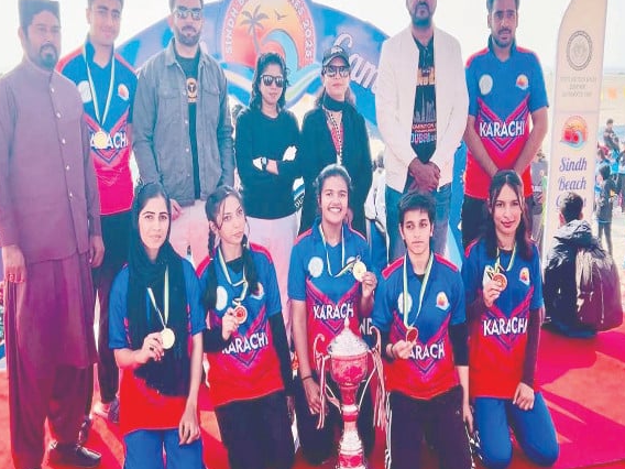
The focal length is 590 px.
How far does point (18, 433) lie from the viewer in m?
2.74

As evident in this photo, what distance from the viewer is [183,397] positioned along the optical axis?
2.78 meters

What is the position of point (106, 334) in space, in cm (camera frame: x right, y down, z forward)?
(-117, 57, 333)

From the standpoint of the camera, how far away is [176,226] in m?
3.56

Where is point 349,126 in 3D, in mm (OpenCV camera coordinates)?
(225, -663, 3593)

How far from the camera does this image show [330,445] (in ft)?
10.1

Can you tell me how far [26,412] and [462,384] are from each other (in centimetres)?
209

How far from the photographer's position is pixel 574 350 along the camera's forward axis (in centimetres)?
440

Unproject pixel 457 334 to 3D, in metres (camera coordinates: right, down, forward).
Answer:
(0.72, 0.49, 2.93)

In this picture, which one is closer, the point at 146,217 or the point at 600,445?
the point at 146,217

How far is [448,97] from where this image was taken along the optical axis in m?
3.72

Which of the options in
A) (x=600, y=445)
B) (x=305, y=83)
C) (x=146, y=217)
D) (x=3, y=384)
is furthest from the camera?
(x=305, y=83)

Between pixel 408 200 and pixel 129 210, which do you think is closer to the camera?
pixel 408 200

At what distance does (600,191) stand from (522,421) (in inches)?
244

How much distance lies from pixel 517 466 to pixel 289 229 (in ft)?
6.09

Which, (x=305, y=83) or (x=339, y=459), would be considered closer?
(x=339, y=459)

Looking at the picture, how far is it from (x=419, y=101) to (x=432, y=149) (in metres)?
0.31

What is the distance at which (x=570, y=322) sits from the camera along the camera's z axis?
4616 millimetres

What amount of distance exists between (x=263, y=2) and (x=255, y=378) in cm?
321

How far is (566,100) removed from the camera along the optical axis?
5.67m

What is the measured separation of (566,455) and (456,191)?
310cm

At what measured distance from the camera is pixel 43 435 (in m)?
2.80

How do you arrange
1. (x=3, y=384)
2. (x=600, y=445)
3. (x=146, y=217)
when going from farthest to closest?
(x=3, y=384) > (x=600, y=445) > (x=146, y=217)
